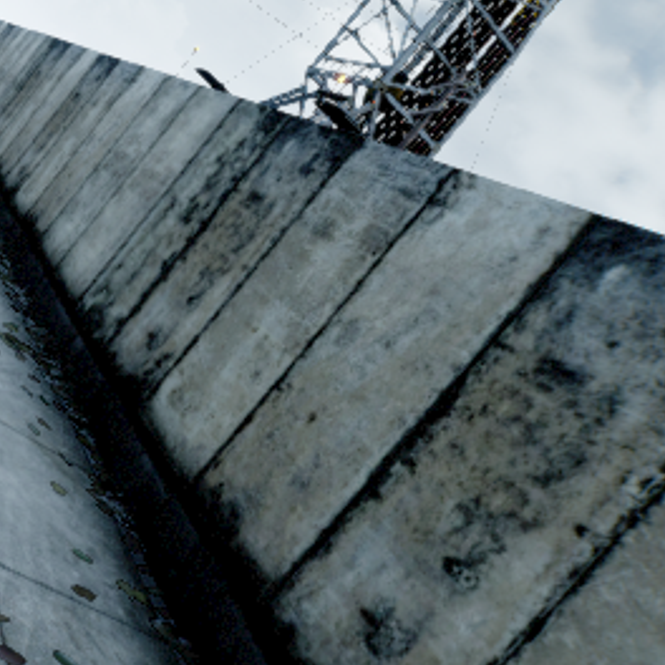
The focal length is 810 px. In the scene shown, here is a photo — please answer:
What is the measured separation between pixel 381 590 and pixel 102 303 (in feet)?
16.1

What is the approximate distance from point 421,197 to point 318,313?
1.07 m

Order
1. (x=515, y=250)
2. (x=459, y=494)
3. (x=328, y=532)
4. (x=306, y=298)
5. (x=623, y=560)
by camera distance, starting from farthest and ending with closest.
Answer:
(x=306, y=298), (x=515, y=250), (x=328, y=532), (x=459, y=494), (x=623, y=560)

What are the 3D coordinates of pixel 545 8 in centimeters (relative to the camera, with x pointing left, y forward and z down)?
(-794, 3345, -1270)

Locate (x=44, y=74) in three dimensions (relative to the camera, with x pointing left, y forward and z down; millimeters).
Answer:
(5878, 15462, -5295)

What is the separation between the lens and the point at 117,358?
24.0 ft

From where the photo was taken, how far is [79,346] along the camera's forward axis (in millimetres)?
7860

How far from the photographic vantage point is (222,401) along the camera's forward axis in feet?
19.6

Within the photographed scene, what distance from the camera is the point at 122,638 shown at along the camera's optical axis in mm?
4327

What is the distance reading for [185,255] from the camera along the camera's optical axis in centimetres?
755

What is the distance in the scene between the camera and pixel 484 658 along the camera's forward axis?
151 inches

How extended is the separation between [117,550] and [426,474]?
2167 millimetres

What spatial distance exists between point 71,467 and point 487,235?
3393mm

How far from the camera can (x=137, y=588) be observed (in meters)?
5.03

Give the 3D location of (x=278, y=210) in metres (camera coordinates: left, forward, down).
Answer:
(0.50, 6.92, -1.05)

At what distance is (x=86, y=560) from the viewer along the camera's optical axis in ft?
15.4

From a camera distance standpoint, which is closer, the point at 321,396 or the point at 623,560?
the point at 623,560

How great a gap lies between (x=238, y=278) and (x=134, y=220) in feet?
8.38

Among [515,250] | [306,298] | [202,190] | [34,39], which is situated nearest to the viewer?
[515,250]

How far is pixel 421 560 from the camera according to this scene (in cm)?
428

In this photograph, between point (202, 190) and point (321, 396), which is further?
point (202, 190)

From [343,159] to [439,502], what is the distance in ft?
10.7

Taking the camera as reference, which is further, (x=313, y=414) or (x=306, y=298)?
(x=306, y=298)
